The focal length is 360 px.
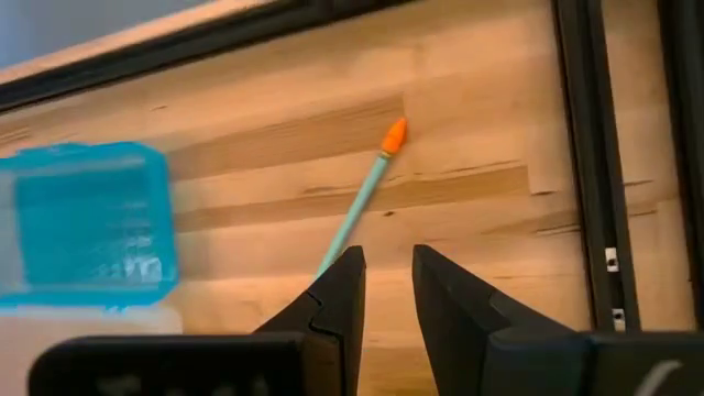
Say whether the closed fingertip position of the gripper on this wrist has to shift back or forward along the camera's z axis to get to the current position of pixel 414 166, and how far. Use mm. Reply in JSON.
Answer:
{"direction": "forward", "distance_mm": 151}

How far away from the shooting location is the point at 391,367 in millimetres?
271

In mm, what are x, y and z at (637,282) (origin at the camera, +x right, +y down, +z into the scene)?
(176, 52, 225)

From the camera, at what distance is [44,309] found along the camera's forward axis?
355 mm

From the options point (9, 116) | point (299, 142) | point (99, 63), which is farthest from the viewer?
point (9, 116)

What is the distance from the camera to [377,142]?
266 millimetres

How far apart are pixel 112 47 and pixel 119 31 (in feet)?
0.05

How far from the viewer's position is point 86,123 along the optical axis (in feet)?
1.09

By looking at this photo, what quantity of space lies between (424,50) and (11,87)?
1.262ft

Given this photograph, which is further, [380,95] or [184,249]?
[184,249]

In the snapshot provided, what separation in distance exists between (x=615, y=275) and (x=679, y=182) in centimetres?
6.8

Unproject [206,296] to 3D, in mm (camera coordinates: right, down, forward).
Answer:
(-131, 83, 309)

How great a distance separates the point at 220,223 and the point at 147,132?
4.22 inches

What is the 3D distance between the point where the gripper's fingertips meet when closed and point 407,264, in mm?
160

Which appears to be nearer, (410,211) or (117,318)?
(410,211)

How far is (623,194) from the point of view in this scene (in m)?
0.22

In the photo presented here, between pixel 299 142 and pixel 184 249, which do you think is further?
pixel 184 249

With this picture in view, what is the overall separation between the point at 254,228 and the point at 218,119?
0.314 ft

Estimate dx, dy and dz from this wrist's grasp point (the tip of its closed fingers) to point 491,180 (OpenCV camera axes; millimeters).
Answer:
(81, -32, 138)

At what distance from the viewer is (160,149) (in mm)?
313

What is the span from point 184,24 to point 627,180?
1.155 feet

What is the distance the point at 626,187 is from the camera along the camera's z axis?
0.22 meters

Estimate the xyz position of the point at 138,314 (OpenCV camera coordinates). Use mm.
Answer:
(-202, 104, 326)

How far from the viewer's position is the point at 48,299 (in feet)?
1.16

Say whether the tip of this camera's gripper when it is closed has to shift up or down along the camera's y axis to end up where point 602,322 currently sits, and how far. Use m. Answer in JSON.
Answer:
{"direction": "down", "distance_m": 0.059}

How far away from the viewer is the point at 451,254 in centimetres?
25.6

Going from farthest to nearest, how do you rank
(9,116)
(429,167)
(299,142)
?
(9,116) → (299,142) → (429,167)
